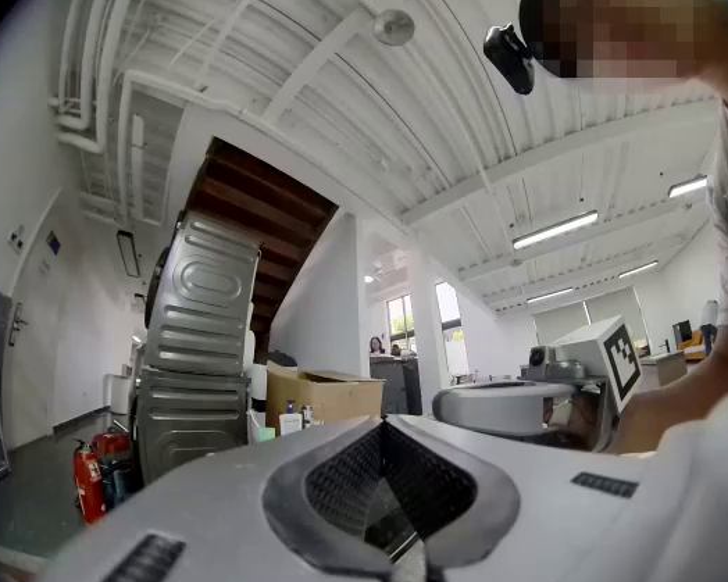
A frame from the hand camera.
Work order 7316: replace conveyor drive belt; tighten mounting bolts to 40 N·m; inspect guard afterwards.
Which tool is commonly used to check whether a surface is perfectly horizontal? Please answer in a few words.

A spirit level

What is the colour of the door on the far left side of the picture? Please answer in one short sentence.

The door is white.

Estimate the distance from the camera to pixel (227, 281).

1.06 metres

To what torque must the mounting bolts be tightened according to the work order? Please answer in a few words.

40 N·m

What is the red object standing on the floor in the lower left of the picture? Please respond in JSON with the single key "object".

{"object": "fire extinguisher"}

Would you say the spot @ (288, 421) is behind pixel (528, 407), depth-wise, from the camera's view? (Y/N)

Y

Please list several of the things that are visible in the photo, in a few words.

Staircase, cardboard box, ceiling lights, windows, metal appliances

